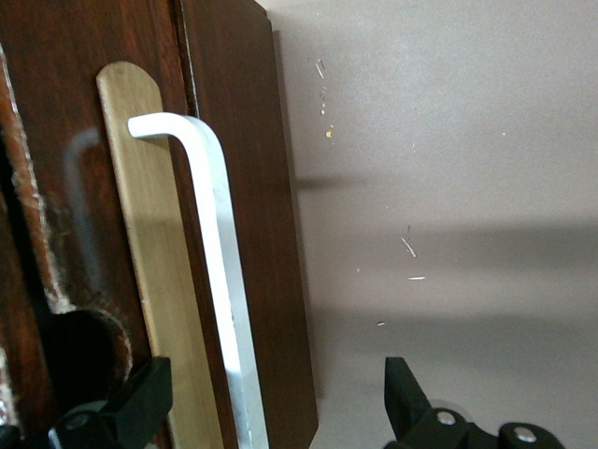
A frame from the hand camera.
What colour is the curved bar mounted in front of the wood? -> The curved bar is white.
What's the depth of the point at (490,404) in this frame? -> In camera coordinates, the point at (490,404) has a depth of 26.5 centimetres.
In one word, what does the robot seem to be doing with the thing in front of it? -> Opening
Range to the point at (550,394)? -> From where the picture was taken, the point at (550,394) is about 24.8 centimetres away.
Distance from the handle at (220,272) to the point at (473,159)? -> Measured in 3D, the distance from the point at (473,159) to the handle at (220,272) is 18.6 centimetres.
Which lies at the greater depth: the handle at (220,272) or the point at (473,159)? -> Between the handle at (220,272) and the point at (473,159), the more distant from the lens is the point at (473,159).
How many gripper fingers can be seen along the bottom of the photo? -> There are two gripper fingers.
